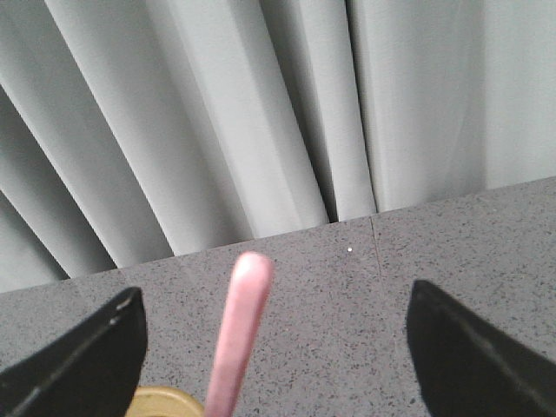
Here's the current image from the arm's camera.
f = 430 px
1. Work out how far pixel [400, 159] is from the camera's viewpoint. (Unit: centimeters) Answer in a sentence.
The distance between the lens and pixel [400, 159] is 42.2 cm.
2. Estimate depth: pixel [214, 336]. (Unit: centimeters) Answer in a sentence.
From the viewpoint of this photo, pixel [214, 336] is 37.2 cm away.
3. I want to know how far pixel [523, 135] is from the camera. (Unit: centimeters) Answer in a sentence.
The distance from the camera to pixel [523, 135] is 43.3 cm.
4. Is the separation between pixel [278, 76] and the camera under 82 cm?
yes
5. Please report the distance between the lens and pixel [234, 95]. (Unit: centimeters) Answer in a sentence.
Pixel [234, 95] is at a depth of 40.4 cm.
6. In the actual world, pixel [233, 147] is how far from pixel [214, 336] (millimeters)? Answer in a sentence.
In the real scene, pixel [233, 147] and pixel [214, 336] are separated by 187 mm, point to point.
